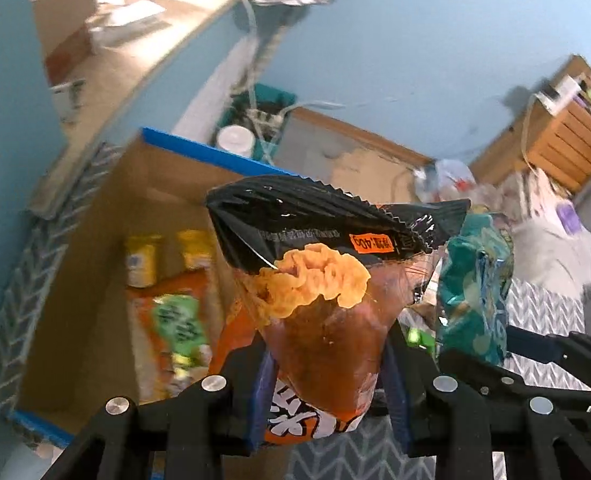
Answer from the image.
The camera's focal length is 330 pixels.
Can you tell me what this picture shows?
A black two-fingered gripper holds a shiny black and orange snack bag, with an open cardboard box holding other packets on a patterned surface below.
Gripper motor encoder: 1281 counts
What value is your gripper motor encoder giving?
1281 counts
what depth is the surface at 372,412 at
12.5 inches
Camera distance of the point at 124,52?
17.8 inches
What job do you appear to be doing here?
Moving packaged snacks, perhaps into or out of a box
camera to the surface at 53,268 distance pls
12.4 inches
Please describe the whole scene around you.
My black gripper is holding up a shiny snack bag in front of an open cardboard box with blue edging that has a few colourful packets inside. More packets, including a teal one, are to the right over a grey and white patterned surface. Behind them are pale blue walls, a ledge at the upper left, a green container with cables and a slatted wooden piece of furniture at the upper right.
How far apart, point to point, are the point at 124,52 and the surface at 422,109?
48.4 inches
